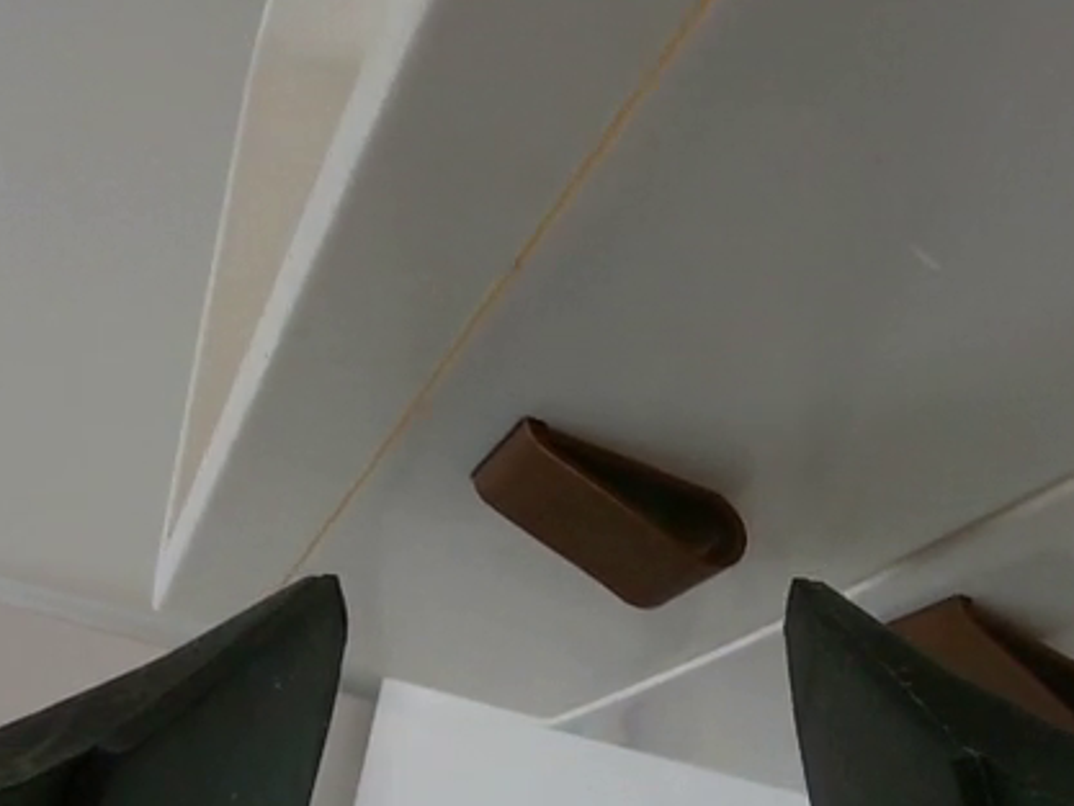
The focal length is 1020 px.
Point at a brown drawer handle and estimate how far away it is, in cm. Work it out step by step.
Location: (609, 508)
Edge pixels: (509, 433), (711, 575)
Size in pixels = sqrt((711 - 509)^2 + (575 - 433)^2) = 247 px
Actual size: about 3.5 cm
Distance from the camera = focal length * actual size / size in pixels = 1020 * 3.5 / 247 = 14.5 cm
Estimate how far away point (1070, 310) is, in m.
0.108
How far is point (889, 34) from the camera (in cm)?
8.5
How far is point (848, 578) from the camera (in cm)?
16.2
